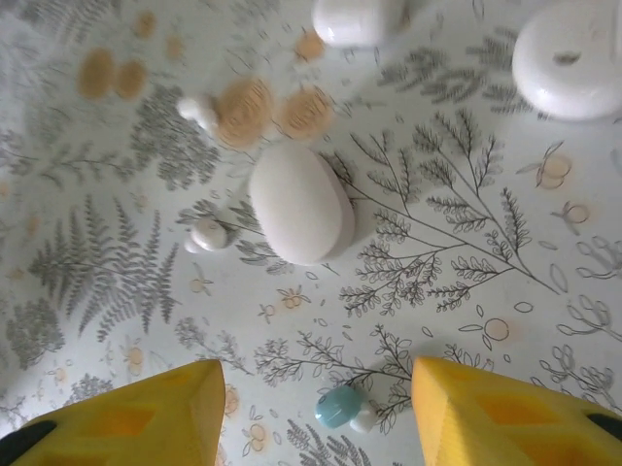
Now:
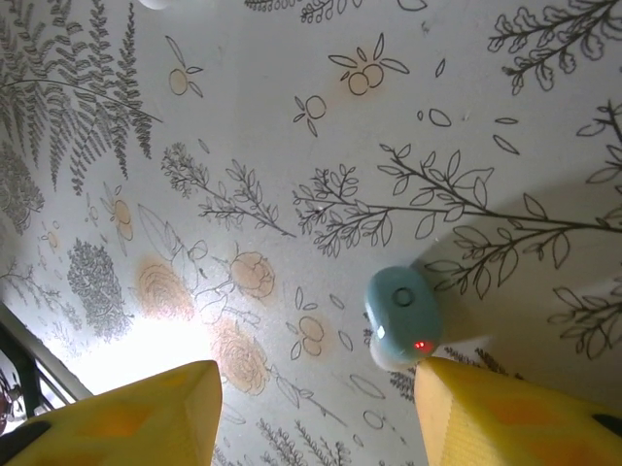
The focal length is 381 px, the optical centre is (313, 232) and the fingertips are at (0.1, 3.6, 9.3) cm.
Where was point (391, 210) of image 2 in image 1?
[302, 362]
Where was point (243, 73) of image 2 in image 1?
[235, 288]
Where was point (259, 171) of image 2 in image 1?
[237, 338]
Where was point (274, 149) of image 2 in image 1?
[247, 327]
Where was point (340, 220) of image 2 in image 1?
[278, 366]
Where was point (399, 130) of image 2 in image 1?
[306, 325]
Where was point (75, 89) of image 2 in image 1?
[122, 276]
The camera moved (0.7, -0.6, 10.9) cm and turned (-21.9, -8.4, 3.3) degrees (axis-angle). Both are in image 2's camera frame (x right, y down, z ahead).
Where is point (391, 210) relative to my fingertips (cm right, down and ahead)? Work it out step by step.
Same point in image 1: (302, 362)
Lens distortion: small
Without the rotation = (302, 362) rotated by (21.9, 8.4, -3.3) degrees = (361, 211)
Shift in x = 361 − 391 = -30 px
Pixels from centre = 361 − 313 = 48 px
Depth = (focal length × move right − pixels from centre × move ahead) / shift = (381 × 0.7 − 48 × 10.9) / (-30) = (266.7 − 523.2) / (-30) = -256.5 / (-30) = 8.6 cm
Right of the camera = (x − centre x) × depth / focal length = (391 − 313) × 8.6 / 381 = 1.8 cm
Down from the camera = (y − centre y) × depth / focal length = (210 − 232) × 8.6 / 381 = -0.5 cm
From the fingertips = (right, down, depth) − fingertips = (1.8, -0.5, 8.6) − (0.1, 3.6, 9.3) = (1.7, -4.1, -0.7) cm
Would the fingertips close on that exact spot? no
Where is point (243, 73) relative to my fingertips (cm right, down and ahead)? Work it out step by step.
Same point in image 1: (235, 288)
Lens distortion: small
Without the rotation = (235, 288) rotated by (21.9, 8.4, -3.3) degrees = (291, 143)
Shift in y = 143 − 73 = 70 px
Pixels from centre = 143 − 232 = -89 px
Depth = (focal length × move down − pixels from centre × move ahead) / shift = (381 × (-0.6) − (-89) × 10.9) / 70 = (-228.6 − (-970.1)) / 70 = 741.5 / 70 = 10.6 cm
Right of the camera = (x − centre x) × depth / focal length = (243 − 313) × 10.6 / 381 = -1.9 cm
Down from the camera = (y − centre y) × depth / focal length = (73 − 232) × 10.6 / 381 = -4.4 cm
From the fingertips = (right, down, depth) − fingertips = (-1.9, -4.4, 10.6) − (0.1, 3.6, 9.3) = (-2.0, -8.0, 1.3) cm
Would the fingertips close on that exact spot? no
